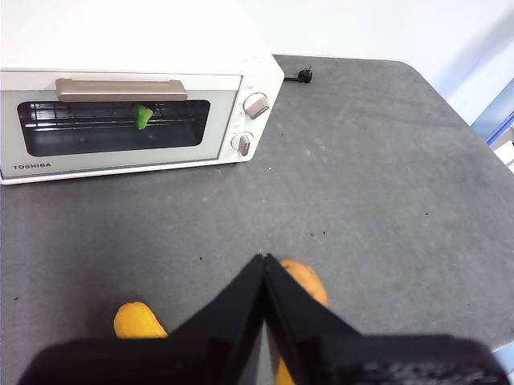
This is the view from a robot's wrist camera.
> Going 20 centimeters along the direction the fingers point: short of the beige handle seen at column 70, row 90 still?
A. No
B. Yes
B.
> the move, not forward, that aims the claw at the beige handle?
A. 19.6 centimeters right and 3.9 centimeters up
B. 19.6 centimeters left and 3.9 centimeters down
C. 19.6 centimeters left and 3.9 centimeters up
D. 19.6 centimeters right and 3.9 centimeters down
C.
